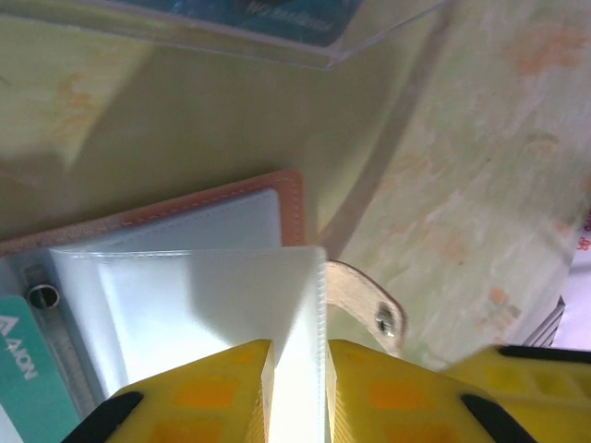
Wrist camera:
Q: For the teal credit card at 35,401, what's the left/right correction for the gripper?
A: Left 63 millimetres
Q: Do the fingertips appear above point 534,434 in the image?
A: Yes
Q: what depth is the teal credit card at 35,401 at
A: 86 millimetres
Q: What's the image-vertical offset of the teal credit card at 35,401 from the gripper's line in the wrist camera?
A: Down 7 millimetres
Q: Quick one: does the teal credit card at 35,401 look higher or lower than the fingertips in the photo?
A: Lower
